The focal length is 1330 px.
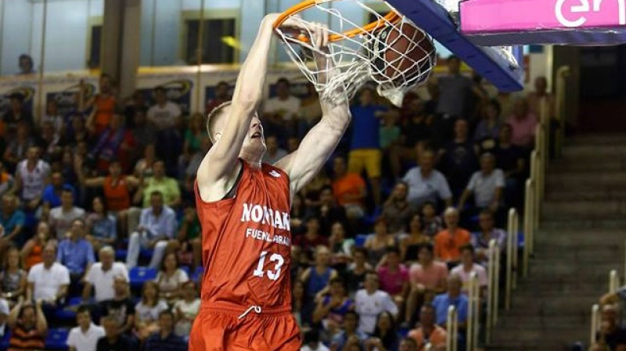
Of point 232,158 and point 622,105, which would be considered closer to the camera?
point 232,158

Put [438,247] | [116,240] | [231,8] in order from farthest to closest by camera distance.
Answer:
1. [231,8]
2. [116,240]
3. [438,247]

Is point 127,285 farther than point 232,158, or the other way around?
point 127,285

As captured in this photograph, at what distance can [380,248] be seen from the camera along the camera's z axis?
45.5 feet

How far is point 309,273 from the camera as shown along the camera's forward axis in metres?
13.5

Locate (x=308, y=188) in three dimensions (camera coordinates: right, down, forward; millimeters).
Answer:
(-50, 149, 15359)

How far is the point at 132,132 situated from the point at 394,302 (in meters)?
6.19

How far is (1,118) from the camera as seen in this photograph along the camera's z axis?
19203 millimetres

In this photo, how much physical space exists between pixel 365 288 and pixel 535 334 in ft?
5.67

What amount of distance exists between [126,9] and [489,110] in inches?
293

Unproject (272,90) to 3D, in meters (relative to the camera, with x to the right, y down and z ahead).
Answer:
(-0.57, -1.21, 18.92)

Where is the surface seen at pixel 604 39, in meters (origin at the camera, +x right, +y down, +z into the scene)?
(1.22, -0.57, 5.54)

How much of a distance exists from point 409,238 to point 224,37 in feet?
24.3

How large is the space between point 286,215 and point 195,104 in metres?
14.0

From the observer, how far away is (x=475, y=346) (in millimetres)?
12453

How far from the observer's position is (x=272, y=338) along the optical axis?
5691mm

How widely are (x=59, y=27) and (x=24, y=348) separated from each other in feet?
27.7

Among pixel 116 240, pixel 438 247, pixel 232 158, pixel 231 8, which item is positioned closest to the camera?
pixel 232 158

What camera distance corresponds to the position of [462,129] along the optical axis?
48.6ft

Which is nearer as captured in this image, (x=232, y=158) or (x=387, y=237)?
(x=232, y=158)

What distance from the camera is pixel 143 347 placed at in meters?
13.0

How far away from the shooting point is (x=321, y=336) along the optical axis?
12.7 metres

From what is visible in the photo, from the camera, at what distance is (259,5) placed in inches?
779
